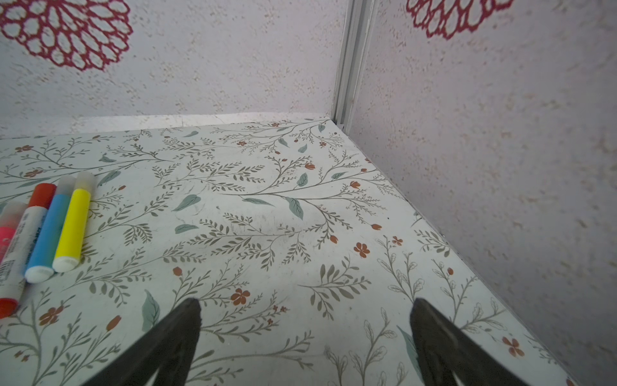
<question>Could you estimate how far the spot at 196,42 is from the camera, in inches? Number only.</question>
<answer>14.5</answer>
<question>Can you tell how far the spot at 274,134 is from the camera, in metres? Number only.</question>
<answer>0.400</answer>
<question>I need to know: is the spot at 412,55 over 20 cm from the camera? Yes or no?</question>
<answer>Yes</answer>
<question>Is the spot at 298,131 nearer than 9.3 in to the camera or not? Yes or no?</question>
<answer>No</answer>
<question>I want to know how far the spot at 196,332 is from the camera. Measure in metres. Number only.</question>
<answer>0.092</answer>
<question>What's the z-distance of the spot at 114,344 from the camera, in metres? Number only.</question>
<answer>0.154</answer>
